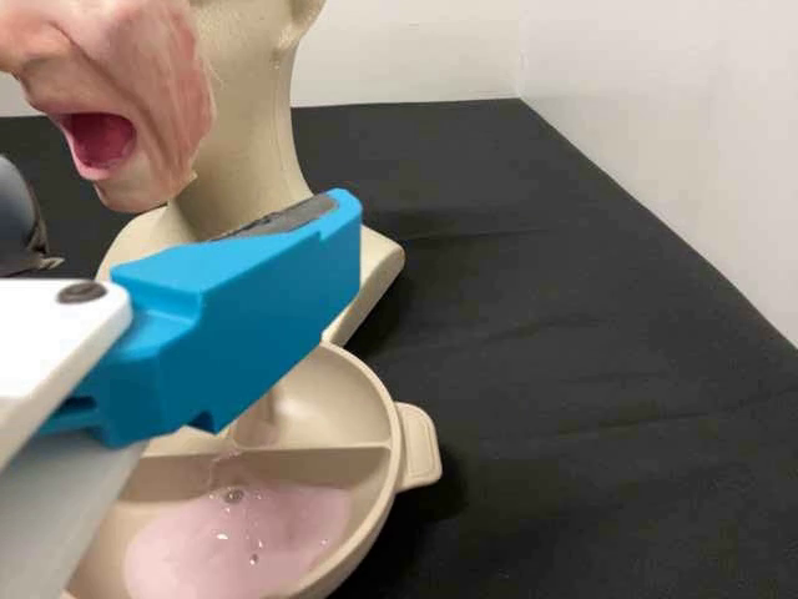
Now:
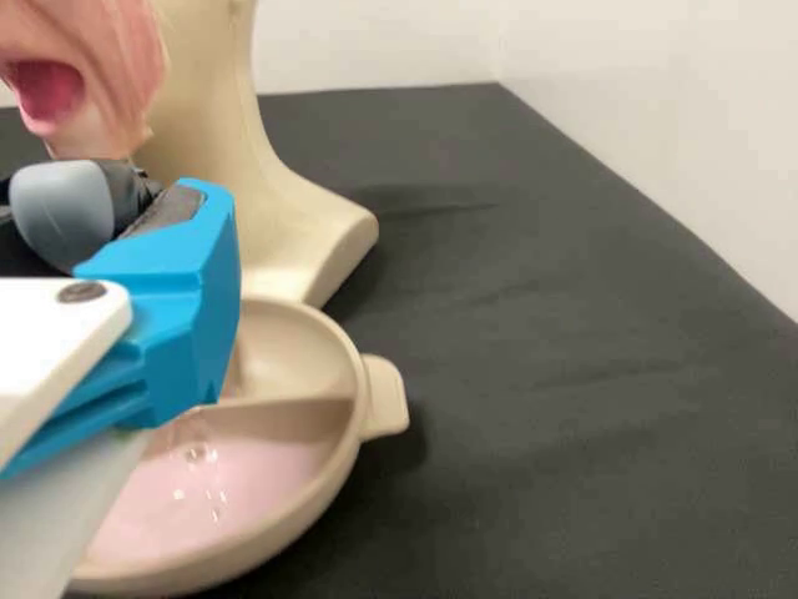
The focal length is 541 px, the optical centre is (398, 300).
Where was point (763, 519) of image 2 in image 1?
[790, 581]
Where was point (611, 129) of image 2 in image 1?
[636, 157]
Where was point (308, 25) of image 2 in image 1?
[332, 39]
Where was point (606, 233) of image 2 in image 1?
[631, 268]
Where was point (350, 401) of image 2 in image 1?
[386, 451]
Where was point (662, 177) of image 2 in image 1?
[688, 211]
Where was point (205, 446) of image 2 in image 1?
[243, 489]
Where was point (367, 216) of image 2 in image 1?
[396, 248]
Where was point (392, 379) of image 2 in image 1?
[425, 428]
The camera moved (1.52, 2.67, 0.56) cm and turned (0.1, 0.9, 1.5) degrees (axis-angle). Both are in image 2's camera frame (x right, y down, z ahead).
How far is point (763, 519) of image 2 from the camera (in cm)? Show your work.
In image 1: (790, 581)
Lens distortion: small
Corrected for the turn = (790, 581) rotated by (-0.1, -0.9, -1.5) degrees = (785, 569)
Parallax in y = 569 - 519 = 50 px
Pixels from centre = 569 - 300 = 269 px
Depth = (focal length × move down - pixels from centre × move ahead) / parallax = (541 × 2.67 - 269 × 0.56) / 50 = (1444.47 - 150.64) / 50 = 1293.83 / 50 = 25.9 cm
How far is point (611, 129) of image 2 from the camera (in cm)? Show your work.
In image 1: (636, 157)
Lens distortion: small
Corrected for the turn = (636, 157) rotated by (-0.1, -0.9, -1.5) degrees = (622, 153)
Parallax in y = 153 - 129 = 24 px
Pixels from centre = 153 - 300 = -147 px
Depth = (focal length × move down - pixels from centre × move ahead) / parallax = (541 × 2.67 - (-147) × 0.56) / 24 = (1444.47 - (-82.32)) / 24 = 1526.79 / 24 = 63.6 cm
